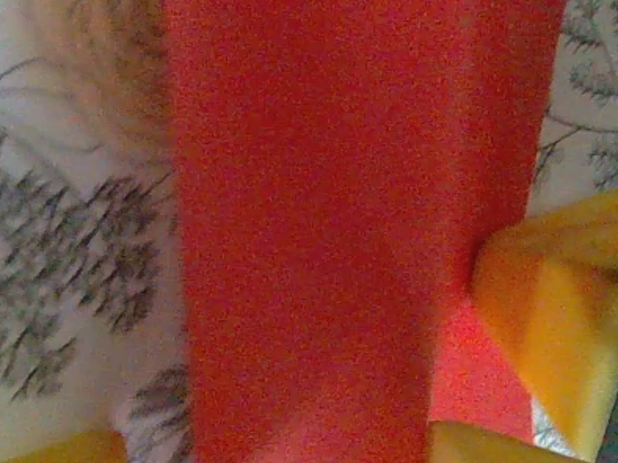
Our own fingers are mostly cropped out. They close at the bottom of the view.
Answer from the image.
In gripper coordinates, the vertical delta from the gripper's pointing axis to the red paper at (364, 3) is 63 mm up.
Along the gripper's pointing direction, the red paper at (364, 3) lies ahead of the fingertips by 27 mm.
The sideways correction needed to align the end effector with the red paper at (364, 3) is 13 mm to the right.
